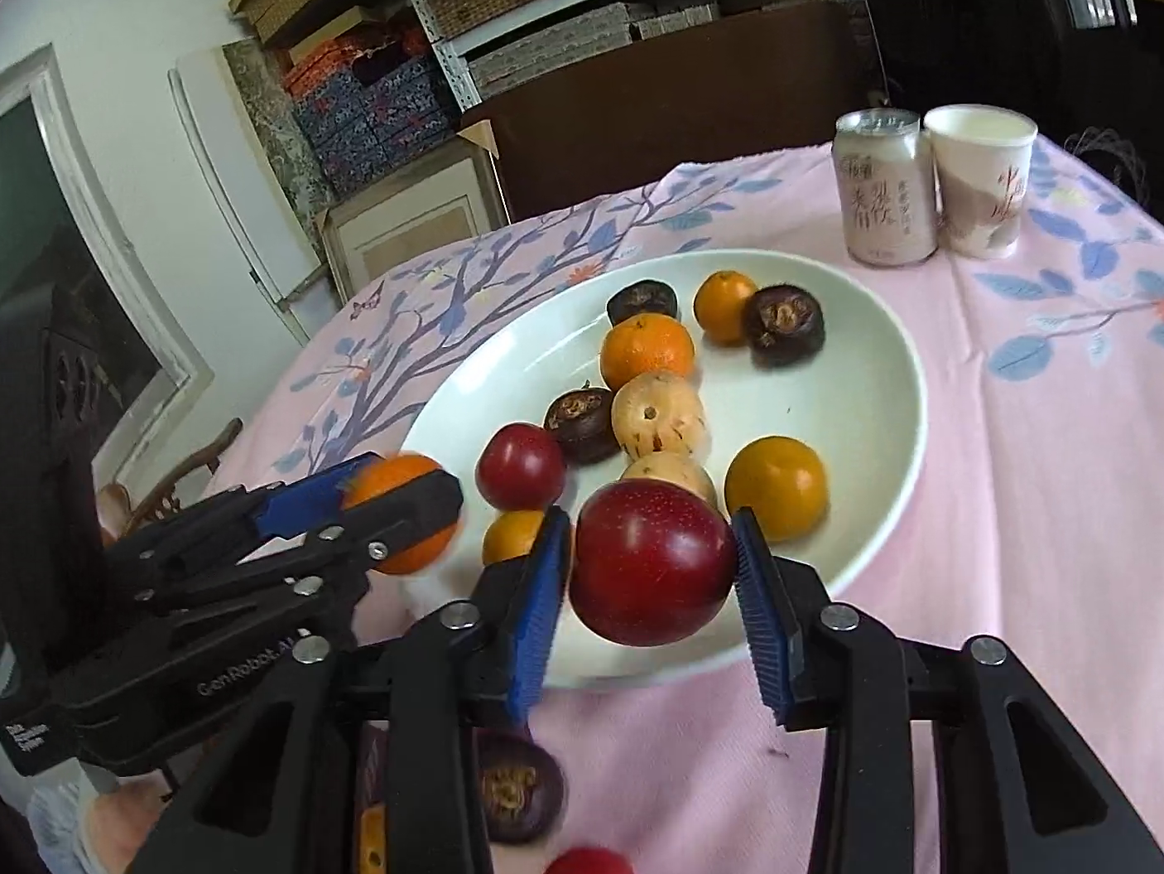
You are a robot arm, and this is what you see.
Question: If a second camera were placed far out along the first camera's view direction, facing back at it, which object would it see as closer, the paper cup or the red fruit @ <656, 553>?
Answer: The paper cup

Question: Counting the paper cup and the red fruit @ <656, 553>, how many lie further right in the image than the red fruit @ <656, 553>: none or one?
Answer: One

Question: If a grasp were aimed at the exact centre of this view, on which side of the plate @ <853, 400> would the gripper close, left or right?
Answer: Left

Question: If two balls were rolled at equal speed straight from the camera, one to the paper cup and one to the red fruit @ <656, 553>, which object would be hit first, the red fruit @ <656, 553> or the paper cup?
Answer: The red fruit

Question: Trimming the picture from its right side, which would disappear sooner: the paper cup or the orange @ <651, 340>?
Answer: The paper cup

